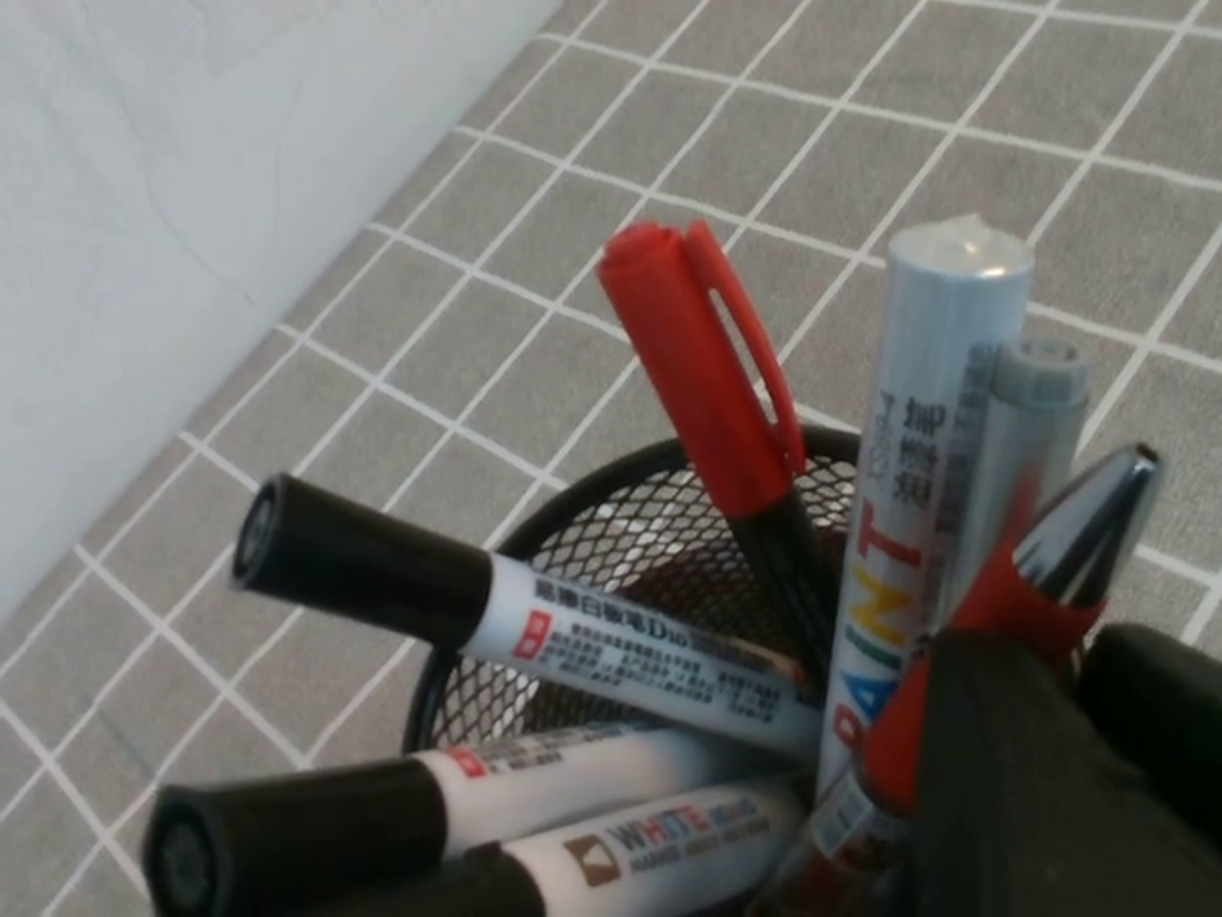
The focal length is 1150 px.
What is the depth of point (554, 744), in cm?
15.6
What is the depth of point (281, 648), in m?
0.31
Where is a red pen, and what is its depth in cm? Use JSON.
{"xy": [659, 272], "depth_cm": 14.1}
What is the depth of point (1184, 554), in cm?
23.3
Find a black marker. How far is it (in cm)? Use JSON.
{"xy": [325, 553], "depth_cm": 13.6}
